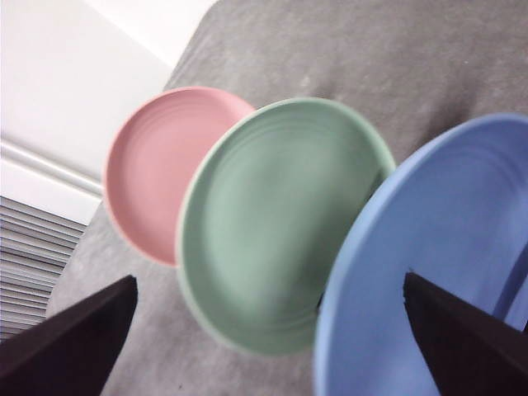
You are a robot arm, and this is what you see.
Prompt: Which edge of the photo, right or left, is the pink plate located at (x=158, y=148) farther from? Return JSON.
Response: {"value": "right"}

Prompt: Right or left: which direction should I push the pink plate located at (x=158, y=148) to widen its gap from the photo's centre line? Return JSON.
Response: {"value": "left"}

